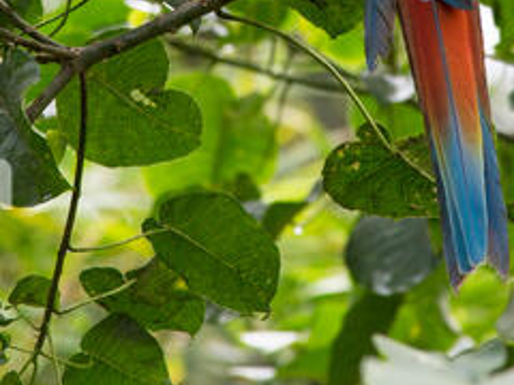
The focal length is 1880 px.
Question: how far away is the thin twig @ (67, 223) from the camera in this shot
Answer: 1.64 metres

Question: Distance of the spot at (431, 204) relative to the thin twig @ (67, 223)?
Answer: 0.37 metres

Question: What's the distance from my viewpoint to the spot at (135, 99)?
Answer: 1.80 metres

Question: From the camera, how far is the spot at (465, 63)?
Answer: 1.88 metres

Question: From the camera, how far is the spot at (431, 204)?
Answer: 1.82 metres

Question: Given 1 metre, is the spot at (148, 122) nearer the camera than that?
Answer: no

